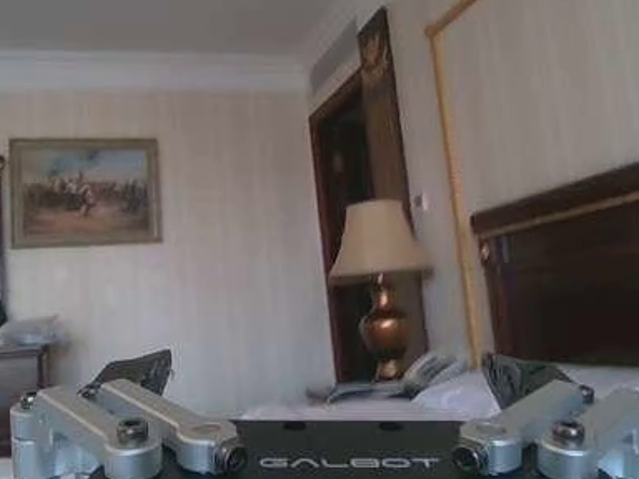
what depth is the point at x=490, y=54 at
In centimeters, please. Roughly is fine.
Approx. 229 cm
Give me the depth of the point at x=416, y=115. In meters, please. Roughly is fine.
Approx. 2.81 m
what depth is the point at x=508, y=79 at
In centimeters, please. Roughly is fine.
Approx. 220 cm
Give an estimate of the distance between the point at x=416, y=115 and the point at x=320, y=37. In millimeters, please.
Approx. 1198 mm
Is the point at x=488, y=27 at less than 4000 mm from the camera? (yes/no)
Yes
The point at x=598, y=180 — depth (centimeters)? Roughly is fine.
Approx. 178 cm
